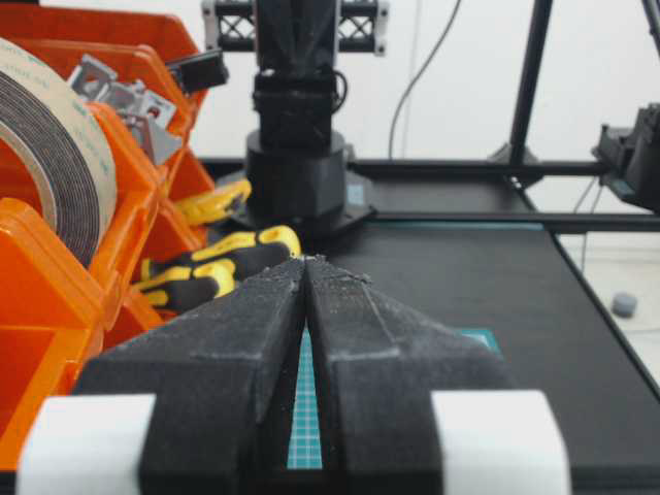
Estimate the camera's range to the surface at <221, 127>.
235 centimeters.

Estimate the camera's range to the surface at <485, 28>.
221 centimeters.

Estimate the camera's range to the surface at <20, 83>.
23 centimeters.

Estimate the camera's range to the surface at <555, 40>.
222 centimeters.

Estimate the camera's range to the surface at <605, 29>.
222 centimeters.

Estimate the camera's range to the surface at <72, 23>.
52 centimeters.

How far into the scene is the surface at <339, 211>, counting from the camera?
86 centimeters.

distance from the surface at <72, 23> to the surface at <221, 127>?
186 centimeters.

